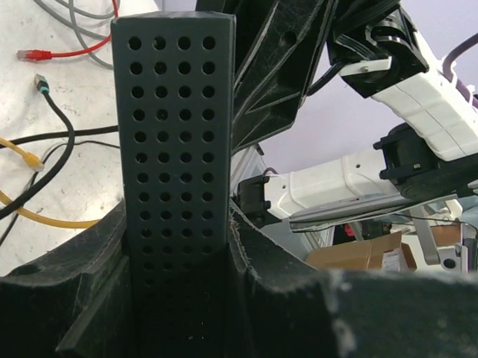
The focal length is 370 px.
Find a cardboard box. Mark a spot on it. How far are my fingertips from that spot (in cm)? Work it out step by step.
Where the fingertips would meet: pixel (182, 199), depth ≈ 14.9 cm
Cardboard box: pixel (381, 254), depth ≈ 84.9 cm
Forward = object depth - fingertip depth = 84.9 - 14.9 = 70.0 cm
Right of the fingertips ≈ 43.2 cm
Down from the fingertips ≈ 20.4 cm
Straight-line distance = √(forward² + right² + down²) = √(70.0² + 43.2² + 20.4²) = 84.7 cm
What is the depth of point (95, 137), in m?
0.57
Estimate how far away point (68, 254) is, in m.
0.08
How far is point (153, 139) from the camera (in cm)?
8.4
